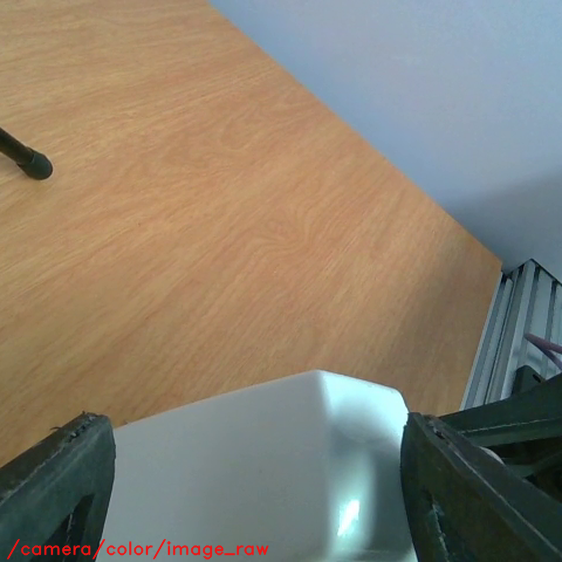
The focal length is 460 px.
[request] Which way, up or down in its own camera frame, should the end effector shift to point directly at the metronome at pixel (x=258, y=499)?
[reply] Down, as the camera sees it.
